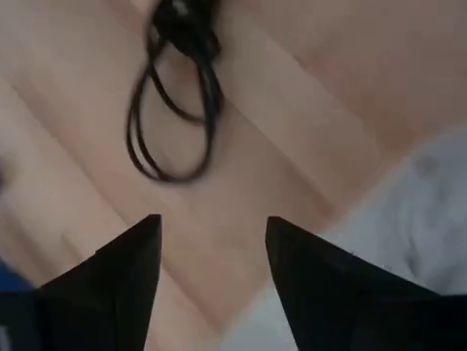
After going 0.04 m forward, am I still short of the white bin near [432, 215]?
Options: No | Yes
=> Yes
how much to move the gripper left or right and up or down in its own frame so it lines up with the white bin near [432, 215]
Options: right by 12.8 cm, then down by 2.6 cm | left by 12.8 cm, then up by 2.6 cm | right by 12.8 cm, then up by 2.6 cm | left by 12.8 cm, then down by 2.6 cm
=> right by 12.8 cm, then down by 2.6 cm
